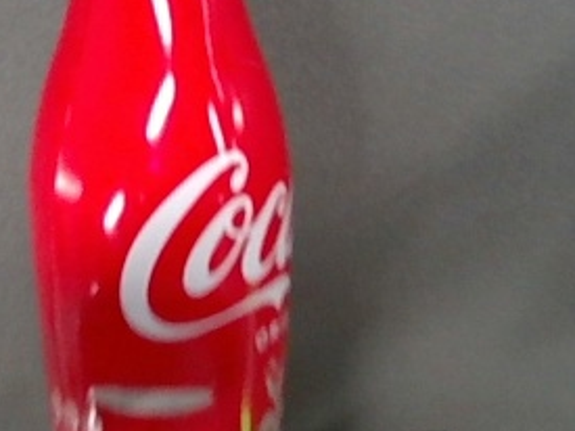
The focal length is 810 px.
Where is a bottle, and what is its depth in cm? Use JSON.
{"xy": [159, 149], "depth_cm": 12.4}
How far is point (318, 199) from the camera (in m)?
0.184
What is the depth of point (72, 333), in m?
0.133
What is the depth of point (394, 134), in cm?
18.0
